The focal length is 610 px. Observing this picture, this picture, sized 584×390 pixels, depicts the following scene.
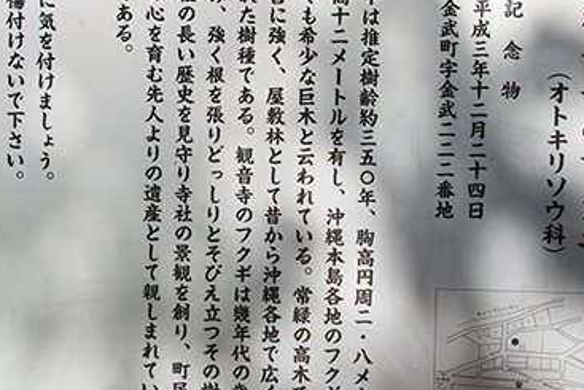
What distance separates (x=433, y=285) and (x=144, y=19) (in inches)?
54.9

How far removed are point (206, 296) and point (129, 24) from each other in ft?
3.31

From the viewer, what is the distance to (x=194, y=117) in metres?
2.16

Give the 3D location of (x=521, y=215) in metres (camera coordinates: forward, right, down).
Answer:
(2.18, 0.80, 0.07)

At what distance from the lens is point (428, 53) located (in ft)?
6.98

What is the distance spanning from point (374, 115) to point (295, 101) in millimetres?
284

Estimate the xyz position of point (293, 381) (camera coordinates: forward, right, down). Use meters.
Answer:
(2.26, 0.00, 0.66)

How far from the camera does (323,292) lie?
222cm

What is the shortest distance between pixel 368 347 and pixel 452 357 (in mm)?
298

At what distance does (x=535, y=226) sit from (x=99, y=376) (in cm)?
164

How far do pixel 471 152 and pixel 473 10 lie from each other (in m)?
0.50

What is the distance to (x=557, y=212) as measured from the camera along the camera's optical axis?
218cm

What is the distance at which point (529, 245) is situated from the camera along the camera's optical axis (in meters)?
2.19

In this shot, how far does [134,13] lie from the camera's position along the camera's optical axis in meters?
2.13

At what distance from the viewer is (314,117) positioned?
215 centimetres

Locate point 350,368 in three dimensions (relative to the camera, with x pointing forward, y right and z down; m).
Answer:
(2.26, 0.21, 0.61)

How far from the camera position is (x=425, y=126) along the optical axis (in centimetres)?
215

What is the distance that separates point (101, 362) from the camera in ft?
7.40
